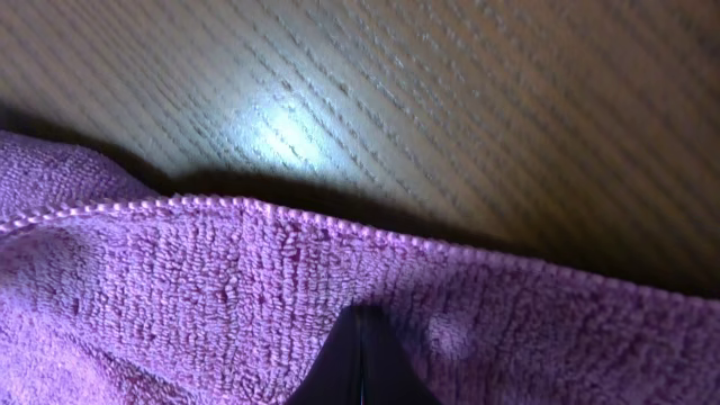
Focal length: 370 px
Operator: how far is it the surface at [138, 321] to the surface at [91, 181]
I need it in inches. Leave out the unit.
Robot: 1.7
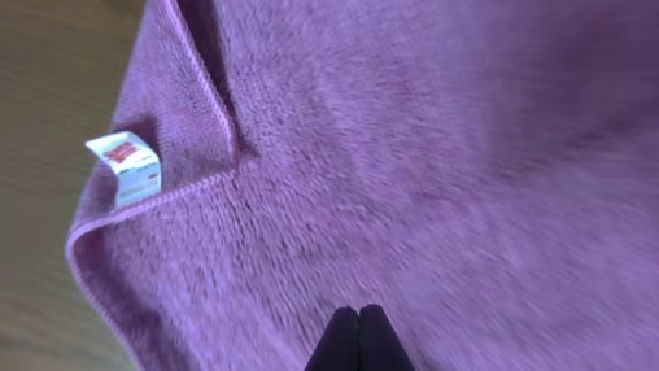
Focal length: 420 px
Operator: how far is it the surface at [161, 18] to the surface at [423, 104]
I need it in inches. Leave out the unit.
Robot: 4.5
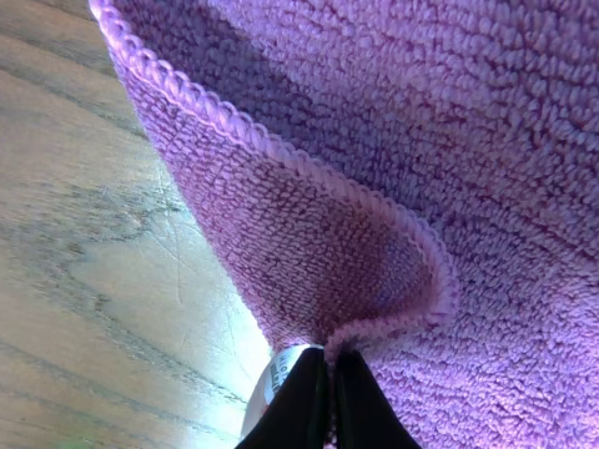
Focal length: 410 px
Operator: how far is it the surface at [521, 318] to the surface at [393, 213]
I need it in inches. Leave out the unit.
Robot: 1.5
